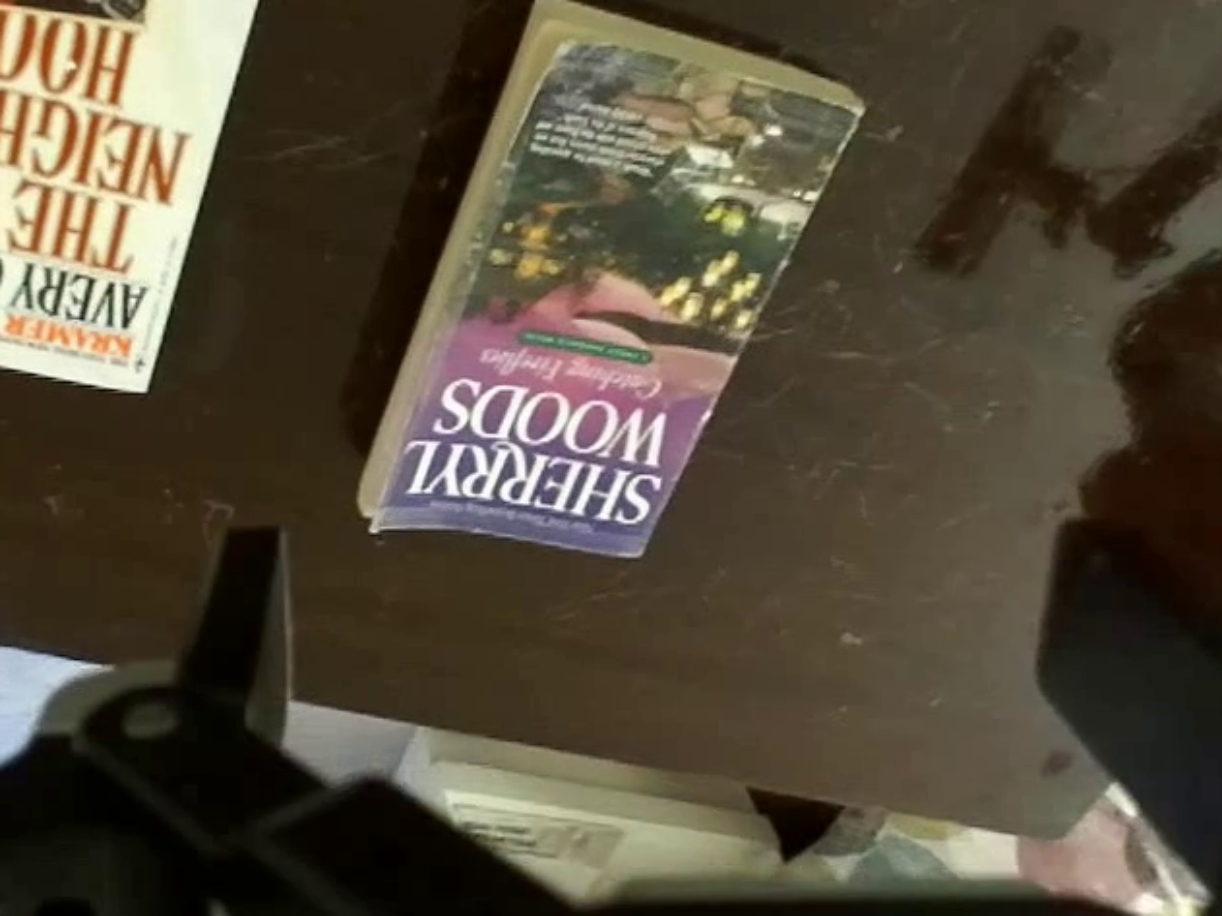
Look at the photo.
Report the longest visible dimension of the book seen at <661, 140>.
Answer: Somewhere around 16.8 cm.
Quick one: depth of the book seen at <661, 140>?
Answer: That's 40.1 cm.
